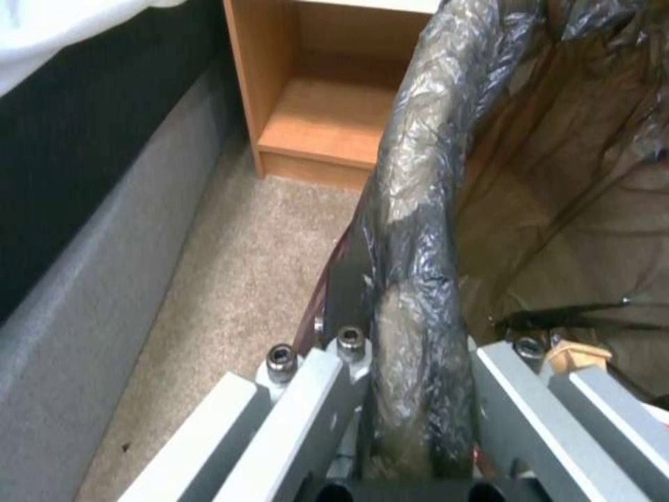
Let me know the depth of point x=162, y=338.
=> Roughly 51.8 centimetres.
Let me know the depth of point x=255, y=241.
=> Roughly 60.7 centimetres.
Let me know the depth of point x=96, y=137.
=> Roughly 37.6 centimetres.
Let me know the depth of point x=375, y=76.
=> Roughly 74.8 centimetres.
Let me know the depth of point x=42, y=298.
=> Roughly 33.7 centimetres.
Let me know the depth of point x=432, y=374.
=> Roughly 9.1 centimetres.
